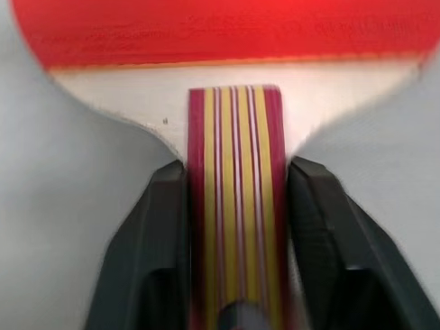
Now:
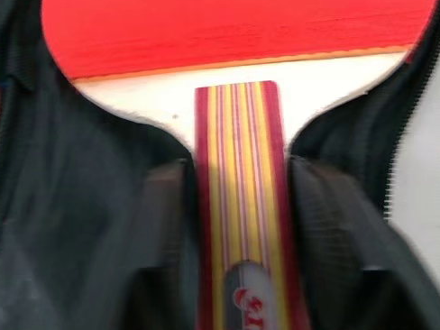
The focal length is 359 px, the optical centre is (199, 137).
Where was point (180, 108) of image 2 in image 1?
moved
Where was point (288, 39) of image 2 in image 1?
moved
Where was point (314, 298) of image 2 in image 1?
on the gripper
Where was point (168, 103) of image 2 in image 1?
moved
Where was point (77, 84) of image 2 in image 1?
moved
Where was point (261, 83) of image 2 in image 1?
moved
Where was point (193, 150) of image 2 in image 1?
moved
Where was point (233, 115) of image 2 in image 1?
moved
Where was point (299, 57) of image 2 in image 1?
moved
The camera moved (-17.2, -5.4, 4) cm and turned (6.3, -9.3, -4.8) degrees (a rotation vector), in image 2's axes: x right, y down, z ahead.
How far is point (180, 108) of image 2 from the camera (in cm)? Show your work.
Same point in image 1: it moved, so can't triangulate
Estimated depth ~ 10.8 cm
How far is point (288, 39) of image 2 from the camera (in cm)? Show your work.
Same point in image 1: it moved, so can't triangulate
Estimated depth ~ 11.2 cm
